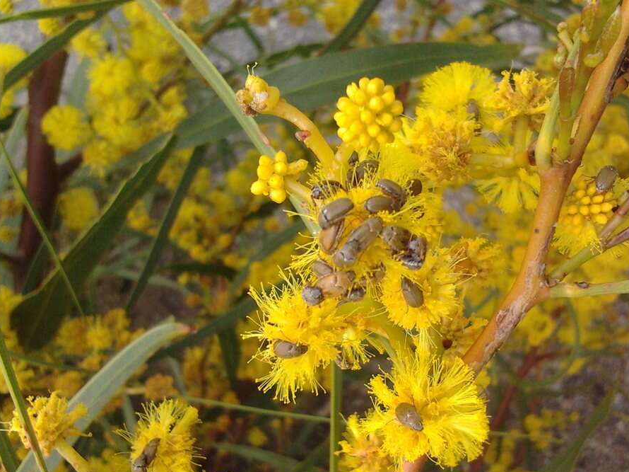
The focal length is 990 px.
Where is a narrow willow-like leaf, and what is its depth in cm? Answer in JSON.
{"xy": [80, 260], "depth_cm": 15.3}
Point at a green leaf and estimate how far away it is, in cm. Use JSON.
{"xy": [340, 72], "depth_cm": 15.3}
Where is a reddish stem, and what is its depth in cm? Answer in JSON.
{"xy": [39, 155], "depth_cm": 17.1}
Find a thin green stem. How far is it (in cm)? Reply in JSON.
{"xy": [39, 224], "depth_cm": 12.9}
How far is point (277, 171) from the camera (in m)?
0.102
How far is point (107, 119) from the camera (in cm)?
16.0
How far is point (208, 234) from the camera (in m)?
0.189
